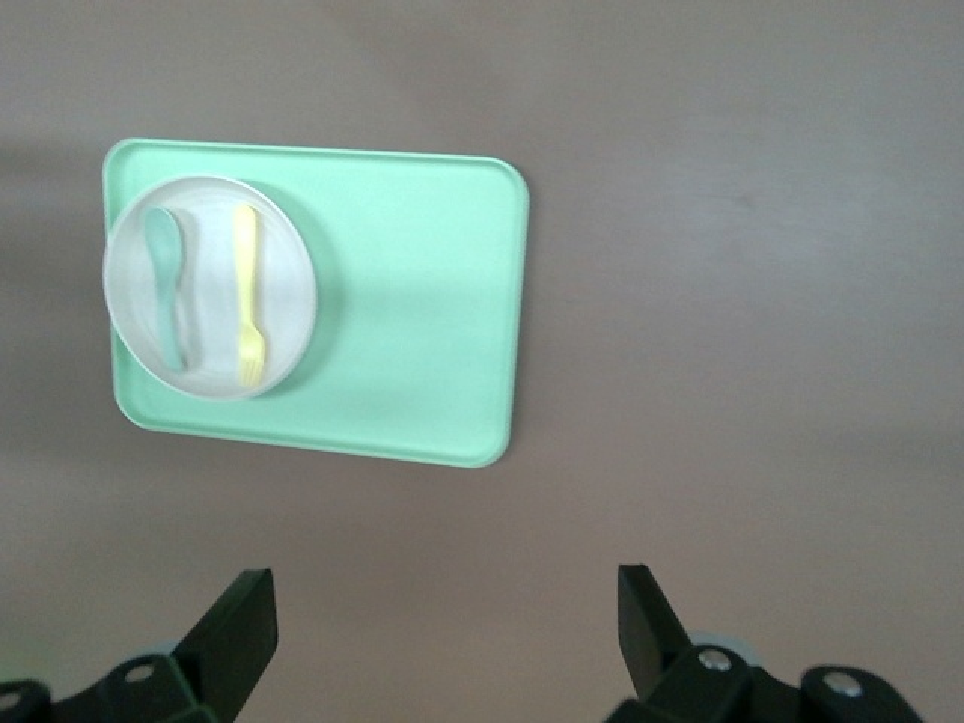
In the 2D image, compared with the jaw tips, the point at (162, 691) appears lower.
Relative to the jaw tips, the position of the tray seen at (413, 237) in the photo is higher.
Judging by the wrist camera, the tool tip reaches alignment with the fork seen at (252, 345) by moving up.
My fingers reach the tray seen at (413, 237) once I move 5 centimeters to the left, 13 centimeters up and 35 centimeters forward.
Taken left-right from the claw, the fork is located 20 centimeters to the left.
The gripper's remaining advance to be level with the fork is 37 centimeters.
